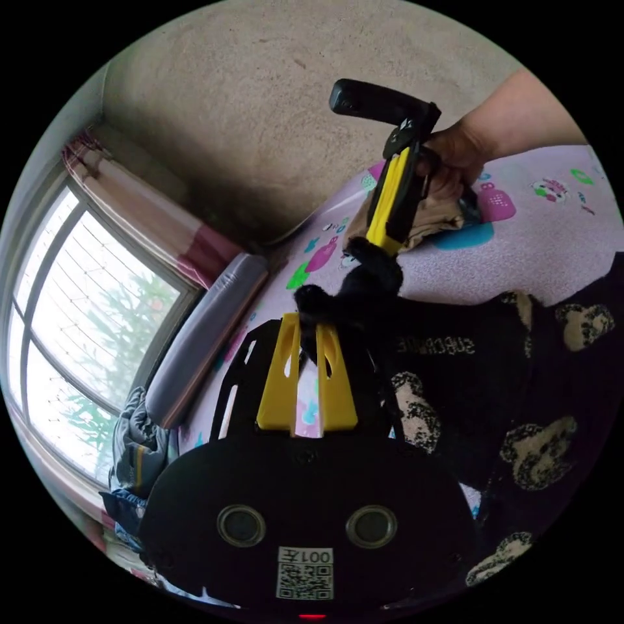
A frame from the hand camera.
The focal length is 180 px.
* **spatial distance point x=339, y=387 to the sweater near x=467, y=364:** 14.9 cm
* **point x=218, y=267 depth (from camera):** 90.1 cm
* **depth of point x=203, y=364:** 65.4 cm
